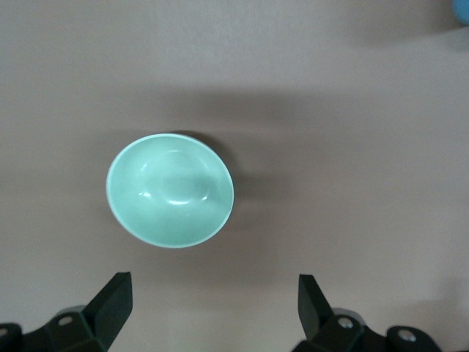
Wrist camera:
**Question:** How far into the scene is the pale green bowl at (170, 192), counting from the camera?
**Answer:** Approximately 35.2cm.

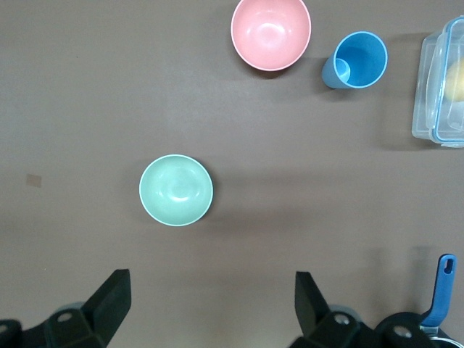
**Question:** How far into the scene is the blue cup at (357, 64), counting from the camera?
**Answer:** Approximately 49.8cm.

